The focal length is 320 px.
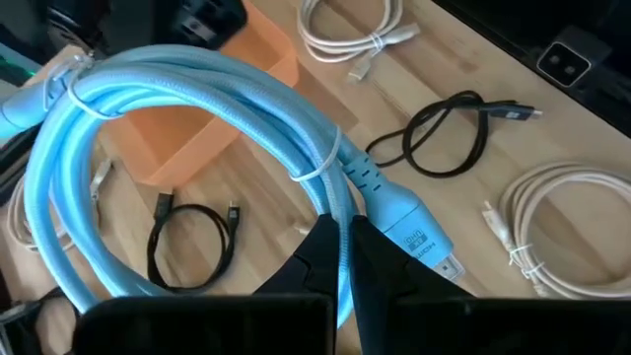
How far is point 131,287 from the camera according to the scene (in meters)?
0.134

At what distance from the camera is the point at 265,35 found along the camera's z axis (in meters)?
0.453

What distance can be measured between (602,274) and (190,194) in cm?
47.6

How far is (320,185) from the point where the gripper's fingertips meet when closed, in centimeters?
2.0

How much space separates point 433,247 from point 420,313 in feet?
0.211

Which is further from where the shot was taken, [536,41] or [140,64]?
[536,41]

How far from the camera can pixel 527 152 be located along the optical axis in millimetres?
352

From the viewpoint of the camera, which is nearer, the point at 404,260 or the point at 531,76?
the point at 404,260

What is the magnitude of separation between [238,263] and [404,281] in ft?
1.193

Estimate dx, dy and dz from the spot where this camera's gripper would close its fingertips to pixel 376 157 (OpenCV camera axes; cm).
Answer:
(6.1, -4.7, 28.2)

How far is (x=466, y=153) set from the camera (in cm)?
36.7

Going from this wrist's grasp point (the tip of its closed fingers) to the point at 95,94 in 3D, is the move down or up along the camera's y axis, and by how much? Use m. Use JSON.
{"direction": "up", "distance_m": 0.049}

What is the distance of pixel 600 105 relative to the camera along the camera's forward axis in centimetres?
34.4

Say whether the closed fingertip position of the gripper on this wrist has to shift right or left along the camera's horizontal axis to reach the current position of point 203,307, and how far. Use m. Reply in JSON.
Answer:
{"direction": "left", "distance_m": 0.022}

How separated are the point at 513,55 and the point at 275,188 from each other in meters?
0.334

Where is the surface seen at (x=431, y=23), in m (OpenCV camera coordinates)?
(0.151, -0.209, 0.421)

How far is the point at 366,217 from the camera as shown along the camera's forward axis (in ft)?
0.343

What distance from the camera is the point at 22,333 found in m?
0.431

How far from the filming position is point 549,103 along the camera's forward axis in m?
0.360

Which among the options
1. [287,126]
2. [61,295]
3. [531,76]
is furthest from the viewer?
[61,295]

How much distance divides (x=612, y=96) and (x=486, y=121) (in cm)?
12.2

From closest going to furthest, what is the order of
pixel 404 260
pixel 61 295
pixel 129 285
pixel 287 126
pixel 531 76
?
pixel 404 260 < pixel 287 126 < pixel 129 285 < pixel 531 76 < pixel 61 295

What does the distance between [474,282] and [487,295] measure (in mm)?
17

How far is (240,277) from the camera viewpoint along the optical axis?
39.2 centimetres

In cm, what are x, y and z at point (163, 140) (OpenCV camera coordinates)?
(-23.0, -6.0, 47.3)

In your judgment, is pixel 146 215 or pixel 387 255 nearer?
pixel 387 255

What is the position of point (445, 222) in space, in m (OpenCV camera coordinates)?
(0.141, 0.046, 0.353)
